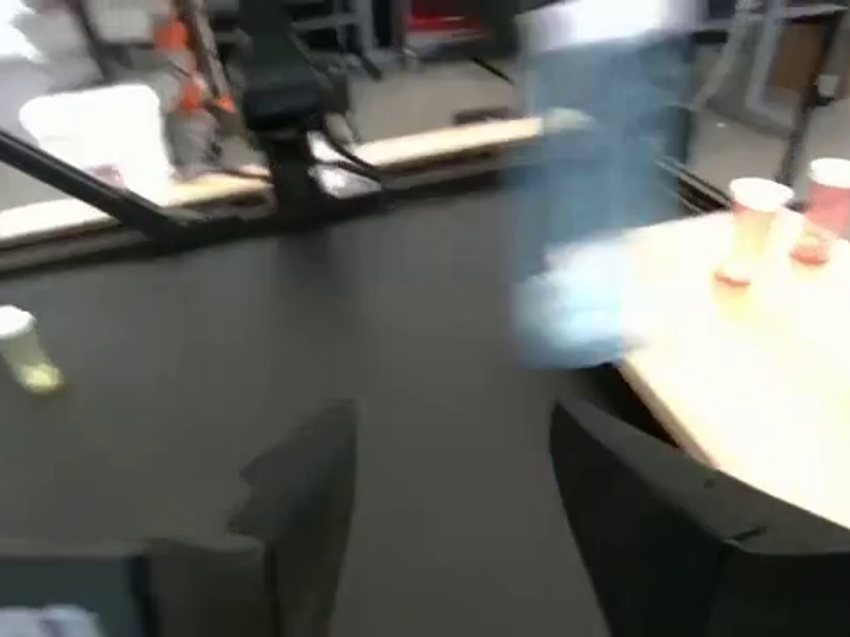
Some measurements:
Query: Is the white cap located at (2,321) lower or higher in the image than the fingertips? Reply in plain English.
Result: The white cap located at (2,321) is higher in the image.
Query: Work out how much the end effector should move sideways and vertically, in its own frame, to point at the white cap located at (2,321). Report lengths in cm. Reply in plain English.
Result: To center the white cap located at (2,321) on the tool axis, the gripper moves 28.6 centimeters left and 8.3 centimeters down.
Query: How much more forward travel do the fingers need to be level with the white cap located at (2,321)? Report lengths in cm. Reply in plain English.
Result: To be level with the white cap located at (2,321), the gripper must still advance 27.4 centimeters.
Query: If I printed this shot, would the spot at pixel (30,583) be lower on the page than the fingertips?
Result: Yes.
